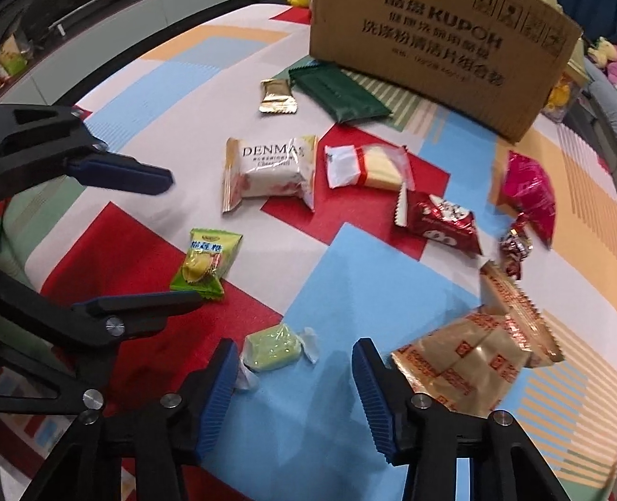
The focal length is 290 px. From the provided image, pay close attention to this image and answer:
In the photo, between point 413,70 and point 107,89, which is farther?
point 107,89

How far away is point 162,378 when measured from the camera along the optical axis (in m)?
0.124

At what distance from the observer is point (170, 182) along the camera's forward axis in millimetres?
143

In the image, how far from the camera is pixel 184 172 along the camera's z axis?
186 mm

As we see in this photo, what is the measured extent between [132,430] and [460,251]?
18.7cm

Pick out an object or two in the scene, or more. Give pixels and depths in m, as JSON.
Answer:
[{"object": "pale green candy", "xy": [274, 352], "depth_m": 0.125}, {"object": "white DENMA pack", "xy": [271, 173], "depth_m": 0.153}, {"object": "golden-brown pack", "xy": [475, 366], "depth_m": 0.105}]

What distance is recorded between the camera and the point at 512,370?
0.319 ft

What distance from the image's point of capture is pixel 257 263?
0.156m

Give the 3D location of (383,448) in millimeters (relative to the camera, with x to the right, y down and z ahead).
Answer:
(22, 55, 66)

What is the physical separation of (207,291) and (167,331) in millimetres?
32

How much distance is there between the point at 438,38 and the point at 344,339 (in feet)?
0.820

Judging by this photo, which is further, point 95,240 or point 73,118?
point 95,240

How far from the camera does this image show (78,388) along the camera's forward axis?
6.2 cm

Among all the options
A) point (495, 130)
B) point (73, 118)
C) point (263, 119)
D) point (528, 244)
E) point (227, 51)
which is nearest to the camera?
point (73, 118)

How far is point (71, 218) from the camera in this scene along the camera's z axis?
0.166 meters

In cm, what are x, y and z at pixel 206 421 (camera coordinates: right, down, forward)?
(-2.8, 4.8, 6.8)

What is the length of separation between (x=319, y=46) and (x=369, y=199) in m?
0.185

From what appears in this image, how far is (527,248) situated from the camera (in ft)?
0.493
